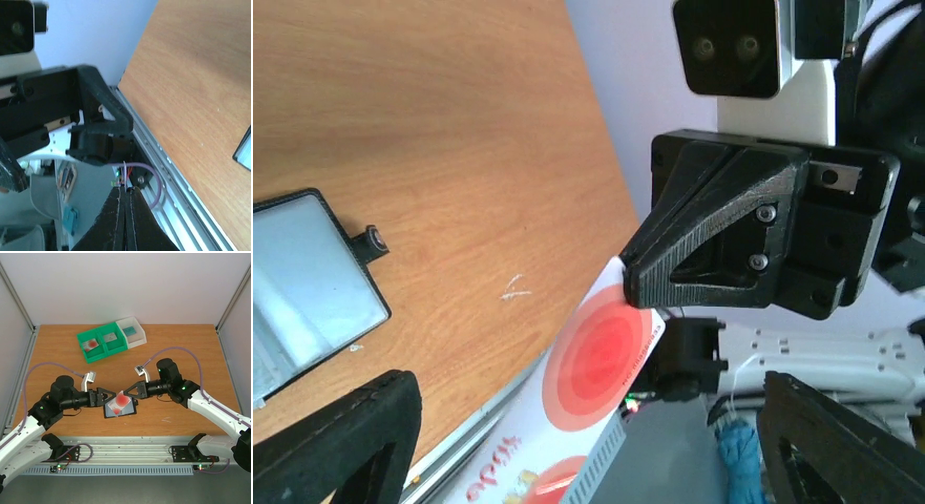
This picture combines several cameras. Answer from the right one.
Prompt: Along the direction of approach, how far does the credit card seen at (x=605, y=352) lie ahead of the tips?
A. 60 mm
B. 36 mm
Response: B. 36 mm

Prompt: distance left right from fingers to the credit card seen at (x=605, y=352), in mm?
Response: Right 5 mm.

